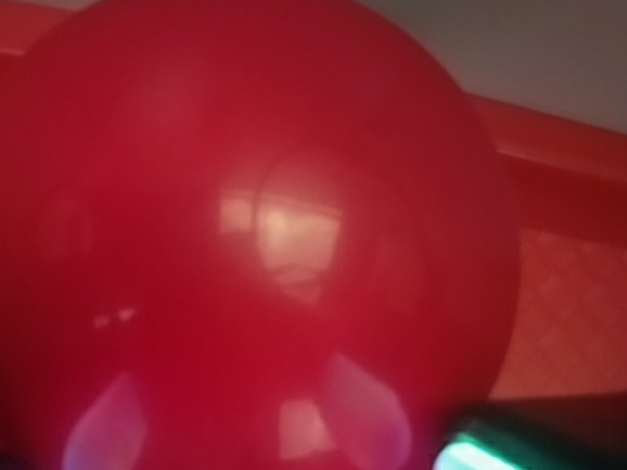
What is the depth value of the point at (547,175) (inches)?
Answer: 4.5 inches
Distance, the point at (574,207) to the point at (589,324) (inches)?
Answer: 1.0 inches
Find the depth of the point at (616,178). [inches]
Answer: 4.6 inches
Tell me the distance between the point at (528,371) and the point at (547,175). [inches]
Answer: 1.6 inches
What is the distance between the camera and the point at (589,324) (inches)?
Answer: 4.7 inches
